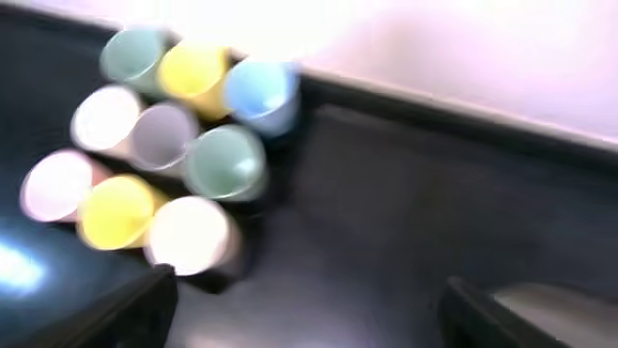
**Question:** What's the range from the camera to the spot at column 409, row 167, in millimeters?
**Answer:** 379 millimeters

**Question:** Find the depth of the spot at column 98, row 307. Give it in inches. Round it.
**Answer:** 3 inches

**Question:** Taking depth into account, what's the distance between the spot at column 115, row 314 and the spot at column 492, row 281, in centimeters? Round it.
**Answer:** 37 centimeters

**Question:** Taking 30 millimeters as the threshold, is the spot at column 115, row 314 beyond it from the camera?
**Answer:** yes

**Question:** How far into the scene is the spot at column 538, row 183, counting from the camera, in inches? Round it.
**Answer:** 14 inches

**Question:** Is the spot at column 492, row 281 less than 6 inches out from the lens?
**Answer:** no

